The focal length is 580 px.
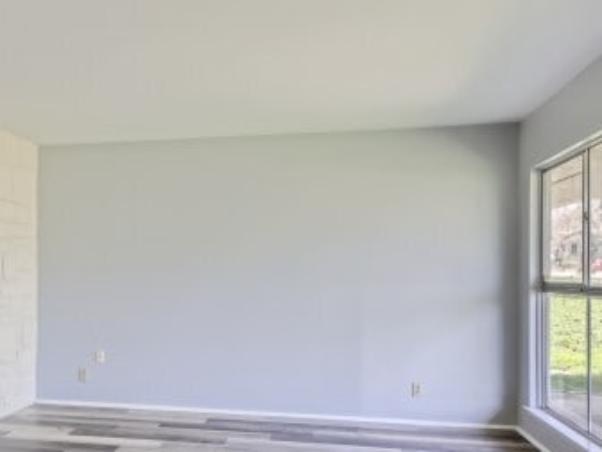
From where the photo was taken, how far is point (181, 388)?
4.91 m

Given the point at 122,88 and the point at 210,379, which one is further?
the point at 210,379

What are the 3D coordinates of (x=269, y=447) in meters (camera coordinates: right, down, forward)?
(-0.22, 1.55, 3.96)

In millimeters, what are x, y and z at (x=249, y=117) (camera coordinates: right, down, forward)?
(-404, -801, 4451)

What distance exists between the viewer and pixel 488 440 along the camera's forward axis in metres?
4.43

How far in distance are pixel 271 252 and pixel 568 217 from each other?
214cm

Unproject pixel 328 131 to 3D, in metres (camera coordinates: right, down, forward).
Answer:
(0.20, -0.76, 5.00)

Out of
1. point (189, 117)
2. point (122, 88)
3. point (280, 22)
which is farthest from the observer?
point (189, 117)

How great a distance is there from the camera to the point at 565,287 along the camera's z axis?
13.7 feet

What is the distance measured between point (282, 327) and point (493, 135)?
2.25 m

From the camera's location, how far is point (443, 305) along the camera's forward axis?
4883 millimetres

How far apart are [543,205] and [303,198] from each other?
69.9 inches

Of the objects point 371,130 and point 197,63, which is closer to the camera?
point 197,63

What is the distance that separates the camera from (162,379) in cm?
492

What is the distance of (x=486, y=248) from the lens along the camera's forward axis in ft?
16.1

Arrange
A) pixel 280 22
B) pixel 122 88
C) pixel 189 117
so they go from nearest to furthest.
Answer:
pixel 280 22 < pixel 122 88 < pixel 189 117

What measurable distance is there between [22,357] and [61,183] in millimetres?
1613

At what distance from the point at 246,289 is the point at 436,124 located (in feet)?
6.54

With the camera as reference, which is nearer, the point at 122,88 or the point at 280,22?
the point at 280,22

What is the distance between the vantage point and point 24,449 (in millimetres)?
3598

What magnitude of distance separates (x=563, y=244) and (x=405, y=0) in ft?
7.77

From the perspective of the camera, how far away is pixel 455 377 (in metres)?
4.83

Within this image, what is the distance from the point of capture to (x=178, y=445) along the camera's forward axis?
12.8 feet
